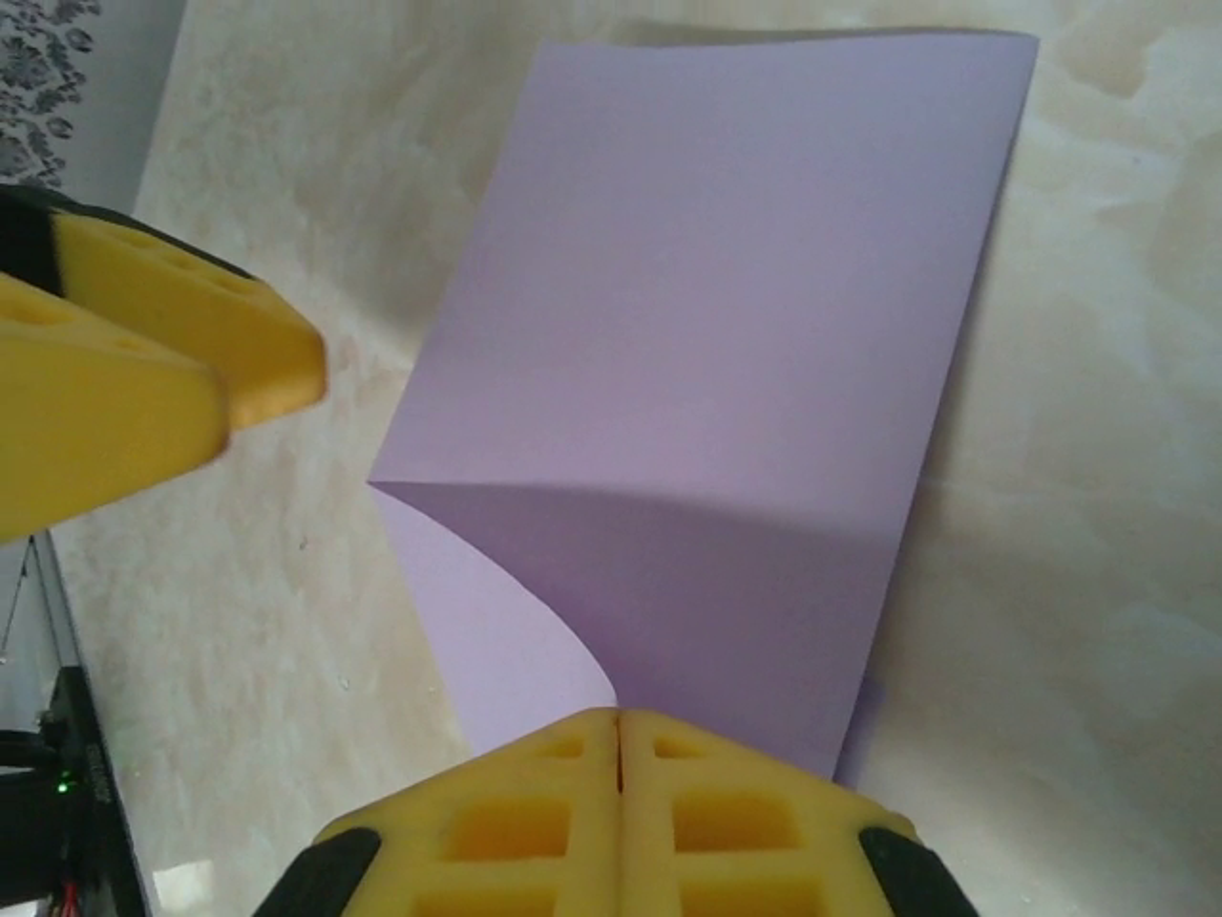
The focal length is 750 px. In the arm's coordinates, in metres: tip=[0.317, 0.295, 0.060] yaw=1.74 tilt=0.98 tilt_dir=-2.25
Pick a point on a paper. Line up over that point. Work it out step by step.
Paper: at (663, 419)
Spot straight below the gripper: (799, 721)
Error right in the image ≈ -0.024 m
Error up in the image ≈ 0.056 m
Image right, in the arm's axes = (cos(yaw), sin(yaw)) = (cos(1.74), sin(1.74)) = (-0.168, 0.986)
Image up, in the arm's axes = (-sin(yaw), cos(yaw)) = (-0.986, -0.168)
Move = error right · image right + error up · image up = -0.024 · (-0.168, 0.986) + 0.056 · (-0.986, -0.168) = (-0.051, -0.033) m
Goal = tip + move = (0.317, 0.295) + (-0.051, -0.033) = (0.266, 0.262) m
Length of the move = √((-0.051)² + (-0.033)²) = 0.061 m
Lined up before moving (within 0.02 m)? 0.061 ≥ 0.02, so no
